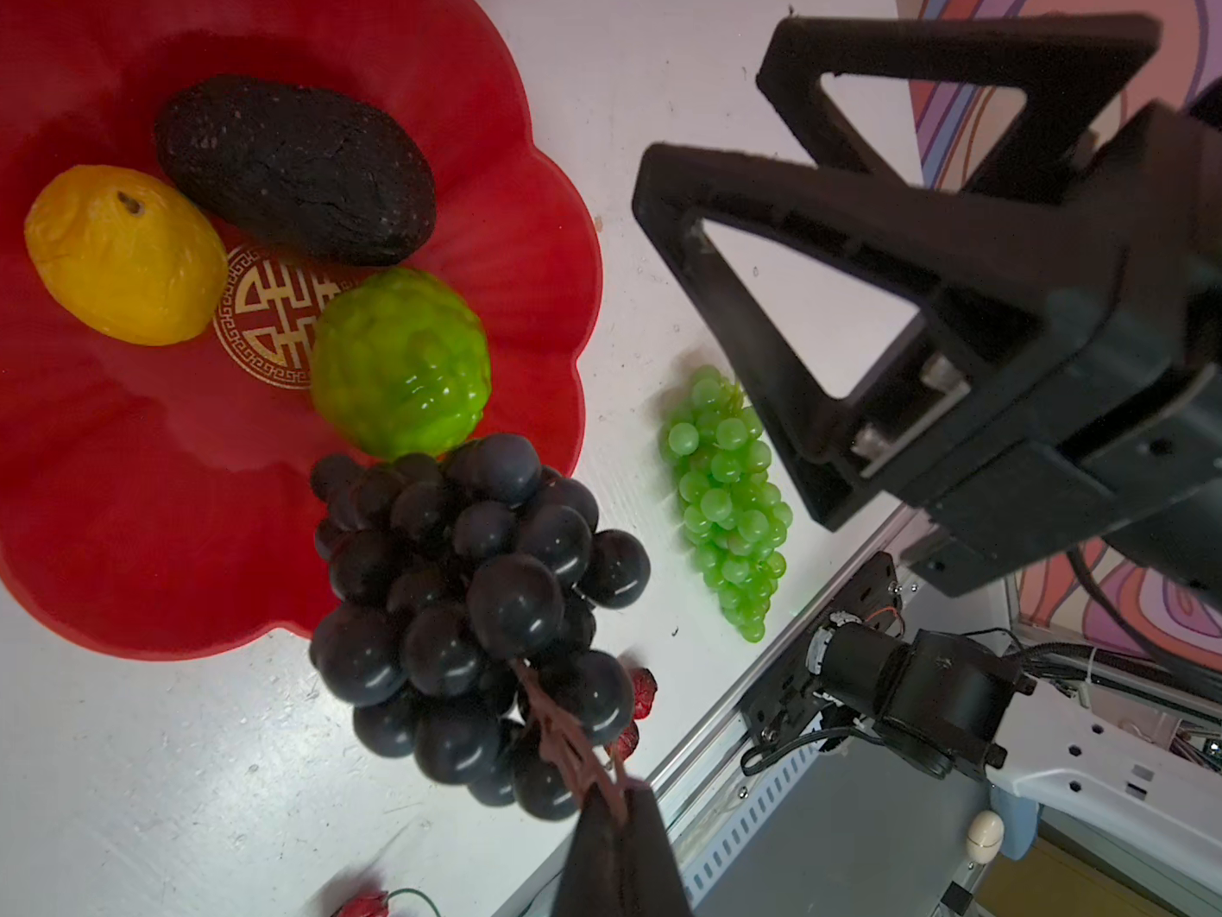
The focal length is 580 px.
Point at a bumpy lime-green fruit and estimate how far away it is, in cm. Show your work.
Location: (399, 357)
Edges: (312, 372), (488, 353)
Span in pixels = √((488 - 312)² + (372 - 353)²) = 177 px
Actual span ≈ 6.6 cm
Distance = focal length × actual span / span in pixels = 580 × 6.6 / 177 = 21.6 cm
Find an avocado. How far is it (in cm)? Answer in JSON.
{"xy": [296, 162], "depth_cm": 19.9}
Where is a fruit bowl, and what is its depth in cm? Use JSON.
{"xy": [123, 461], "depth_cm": 22.0}
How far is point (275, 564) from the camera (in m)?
0.24
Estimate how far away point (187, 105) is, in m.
0.19
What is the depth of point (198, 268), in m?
0.20
